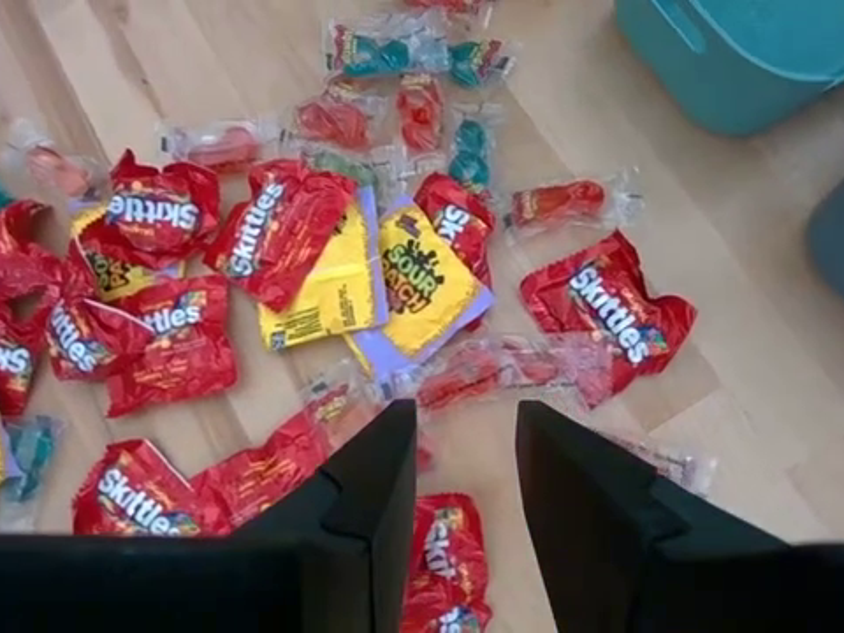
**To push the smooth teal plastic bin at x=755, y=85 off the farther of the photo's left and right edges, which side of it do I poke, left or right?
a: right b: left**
a

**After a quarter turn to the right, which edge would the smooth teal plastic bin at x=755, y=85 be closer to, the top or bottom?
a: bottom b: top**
a

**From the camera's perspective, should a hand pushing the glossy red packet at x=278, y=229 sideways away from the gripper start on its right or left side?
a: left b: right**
b

